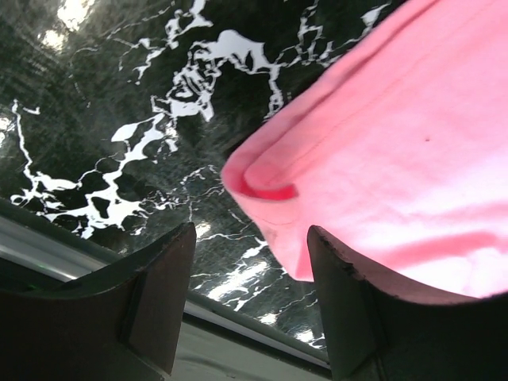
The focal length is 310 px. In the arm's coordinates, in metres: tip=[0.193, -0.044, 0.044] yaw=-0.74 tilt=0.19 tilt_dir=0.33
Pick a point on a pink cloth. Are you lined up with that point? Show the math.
Pink cloth: at (386, 156)
Spot straight below the gripper: (247, 195)
Offset right in the picture ≈ 0.078 m
Offset up in the picture ≈ 0.017 m
Picture right, in the arm's axes = (cos(yaw), sin(yaw)) = (cos(-0.74), sin(-0.74)) = (0.738, -0.674)
Picture up, in the arm's axes = (-sin(yaw), cos(yaw)) = (0.674, 0.738)
Move = offset right × picture right + offset up × picture up = 0.078 × (0.738, -0.674) + 0.017 × (0.674, 0.738) = (0.069, -0.040) m
Target = tip + move = (0.193, -0.044) + (0.069, -0.040) = (0.262, -0.084) m
Length of the move = √(0.069² + (-0.040)²) = 0.080 m
Lined up (within 0.02 m)? 0.080 ≥ 0.02, so no
